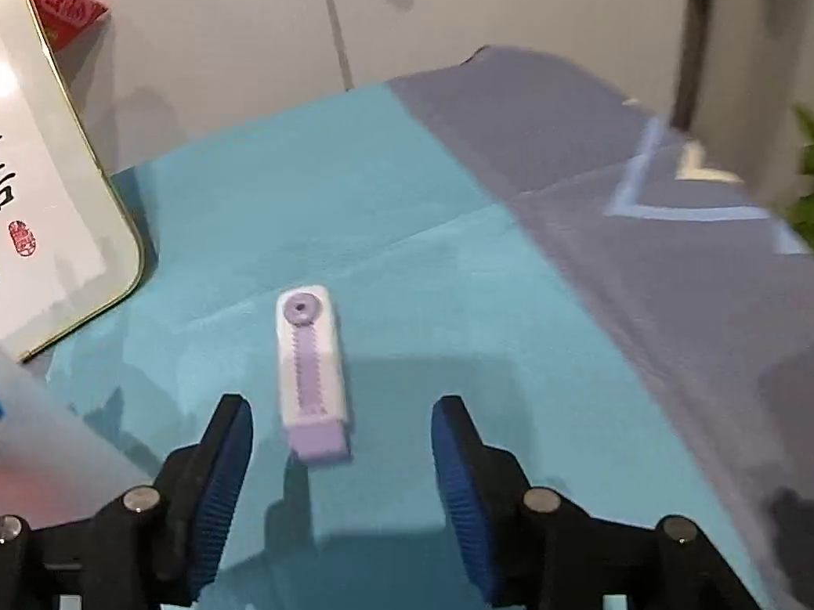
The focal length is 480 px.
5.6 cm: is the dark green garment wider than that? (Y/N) I can't find the dark green garment in this picture.
open gripper how much for the purple-white correction tape? Answer in a sentence. It measures about 2.4 cm.
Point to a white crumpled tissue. There isn't a white crumpled tissue in this view.
